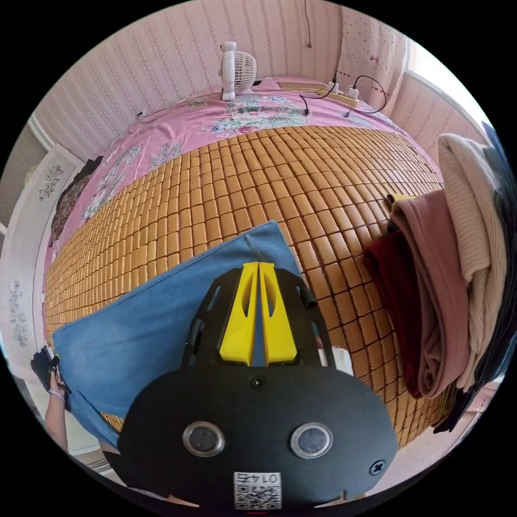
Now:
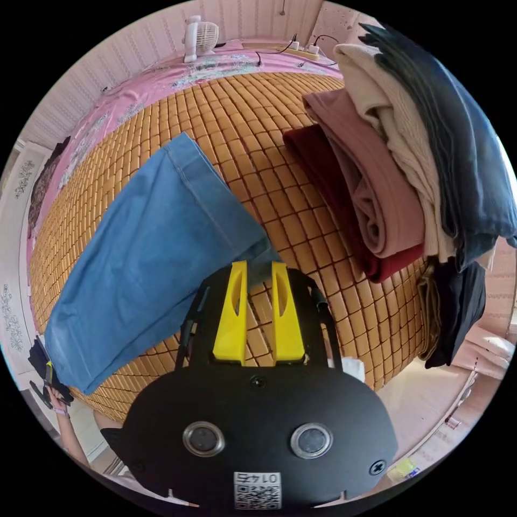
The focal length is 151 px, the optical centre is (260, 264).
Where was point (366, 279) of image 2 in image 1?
[406, 389]
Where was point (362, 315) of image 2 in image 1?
[395, 415]
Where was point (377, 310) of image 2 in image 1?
[407, 409]
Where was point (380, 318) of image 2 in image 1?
[408, 413]
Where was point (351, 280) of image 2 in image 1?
[395, 394]
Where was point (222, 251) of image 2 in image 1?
hidden
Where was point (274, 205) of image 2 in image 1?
[347, 339]
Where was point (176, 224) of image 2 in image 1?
hidden
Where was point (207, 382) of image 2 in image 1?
on the gripper
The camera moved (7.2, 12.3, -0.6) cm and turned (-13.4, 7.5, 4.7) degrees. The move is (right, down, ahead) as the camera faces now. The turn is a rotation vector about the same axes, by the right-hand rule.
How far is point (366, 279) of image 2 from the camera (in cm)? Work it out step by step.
Same point in image 1: (406, 389)
Lens distortion: too large to triangulate
Depth by eye ~ 18.7 cm
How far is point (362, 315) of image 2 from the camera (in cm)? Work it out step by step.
Same point in image 1: (395, 415)
Lens distortion: too large to triangulate
Depth by eye ~ 18.5 cm
